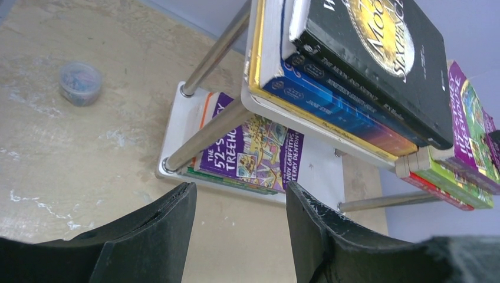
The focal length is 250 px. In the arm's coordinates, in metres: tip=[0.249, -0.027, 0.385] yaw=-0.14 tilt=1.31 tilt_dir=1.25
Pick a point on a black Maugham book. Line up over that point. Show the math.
Black Maugham book: pixel (374, 40)
Spot straight below the gripper: (125, 232)
Gap right in the picture ≈ 0.090 m
Gap up in the picture ≈ 0.121 m
Picture right, in the arm's axes = (cos(yaw), sin(yaw)) = (cos(-0.14), sin(-0.14)) = (0.990, -0.140)
Picture up, in the arm's axes = (-sin(yaw), cos(yaw)) = (0.140, 0.990)
Move = gap right × picture right + gap up × picture up = 0.090 × (0.990, -0.140) + 0.121 × (0.140, 0.990) = (0.106, 0.107) m
New position = tip + move = (0.249, -0.027) + (0.106, 0.107) = (0.355, 0.080) m
Length of the move = √(0.106² + 0.107²) = 0.151 m
Lined up before the move (within 0.02 m)? 0.151 ≥ 0.02, so no
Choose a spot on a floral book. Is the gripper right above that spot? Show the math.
Floral book: pixel (469, 158)
Spot straight below the gripper: (125, 232)
Gap right in the picture ≈ 0.305 m
Gap up in the picture ≈ 0.070 m
Picture right, in the arm's axes = (cos(yaw), sin(yaw)) = (cos(-0.14), sin(-0.14)) = (0.990, -0.140)
Picture up, in the arm's axes = (-sin(yaw), cos(yaw)) = (0.140, 0.990)
Move = gap right × picture right + gap up × picture up = 0.305 × (0.990, -0.140) + 0.070 × (0.140, 0.990) = (0.312, 0.027) m
New position = tip + move = (0.249, -0.027) + (0.312, 0.027) = (0.561, 0.000) m
Length of the move = √(0.312² + 0.027²) = 0.313 m
Lined up (within 0.02 m)? 0.313 ≥ 0.02, so no
